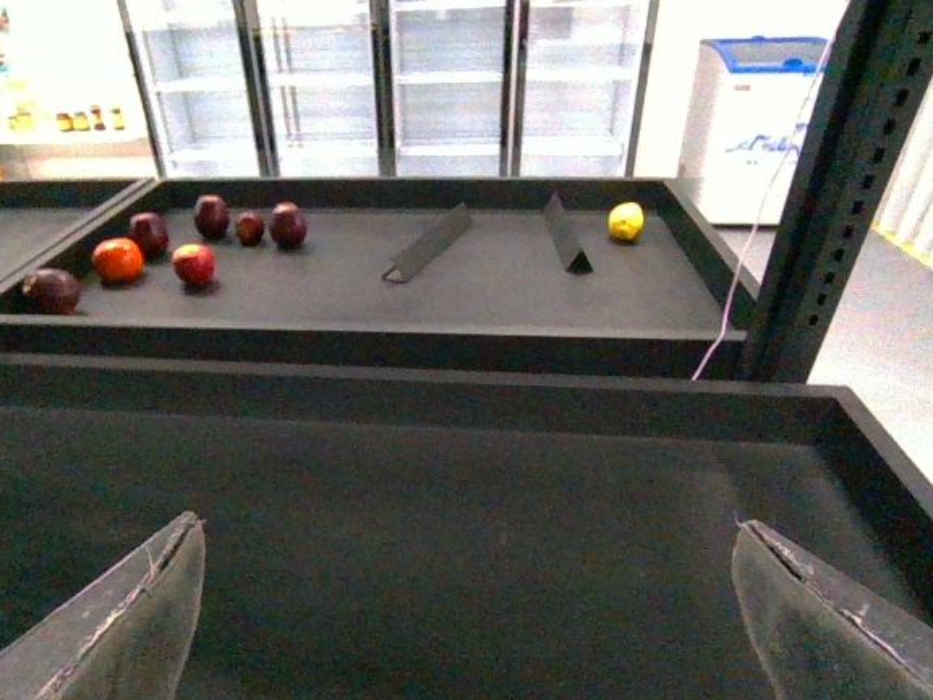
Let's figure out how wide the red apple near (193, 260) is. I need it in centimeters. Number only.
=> 6.8
